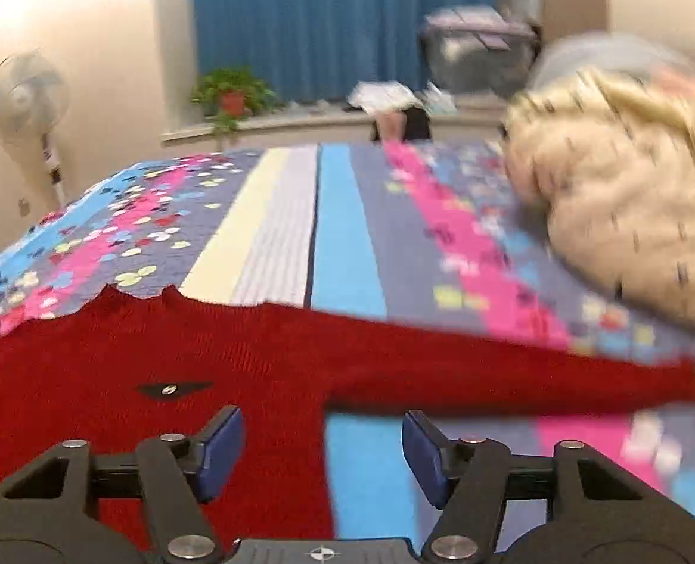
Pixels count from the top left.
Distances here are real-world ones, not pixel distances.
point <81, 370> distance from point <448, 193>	892 millimeters
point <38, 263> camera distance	794 millimeters
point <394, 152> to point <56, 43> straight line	1795 millimeters
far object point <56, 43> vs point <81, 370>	Point <56, 43>
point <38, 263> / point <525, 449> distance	952 millimeters
